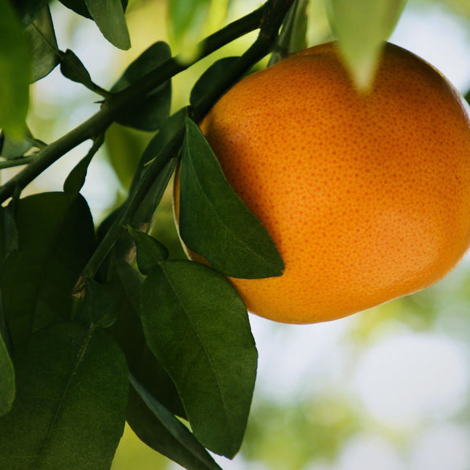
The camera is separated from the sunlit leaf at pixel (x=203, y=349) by 32 cm.
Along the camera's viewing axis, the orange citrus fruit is 36 cm out.
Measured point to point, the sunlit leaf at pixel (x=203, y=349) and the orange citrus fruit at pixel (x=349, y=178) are 8 cm apart.
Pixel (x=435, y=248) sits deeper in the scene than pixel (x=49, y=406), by 6 cm.
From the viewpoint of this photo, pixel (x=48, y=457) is 32 cm away.
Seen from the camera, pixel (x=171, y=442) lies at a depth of 35 cm.
